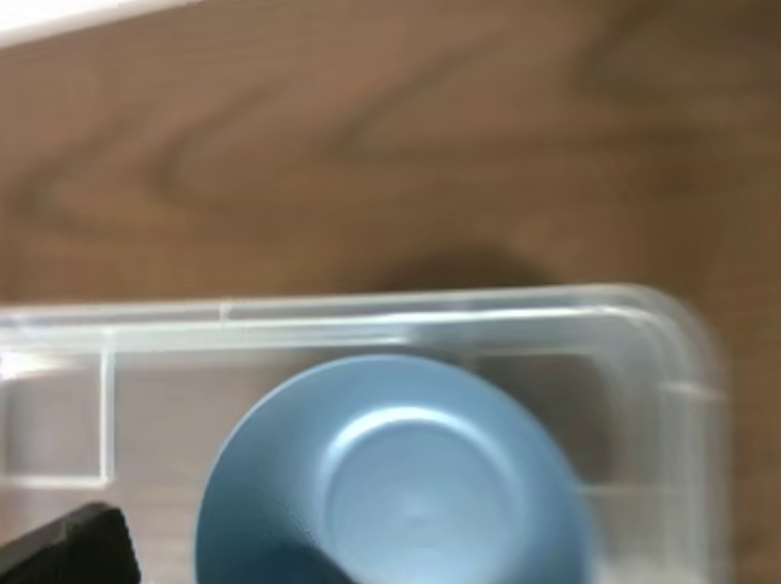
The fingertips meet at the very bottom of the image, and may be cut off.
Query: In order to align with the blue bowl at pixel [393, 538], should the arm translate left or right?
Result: Hmm, left.
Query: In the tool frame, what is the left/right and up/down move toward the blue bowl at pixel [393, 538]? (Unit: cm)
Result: Move 2.8 centimetres to the left and 16.4 centimetres down.
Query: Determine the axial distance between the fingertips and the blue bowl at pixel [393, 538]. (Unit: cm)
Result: 18.5 centimetres from the fingertips.
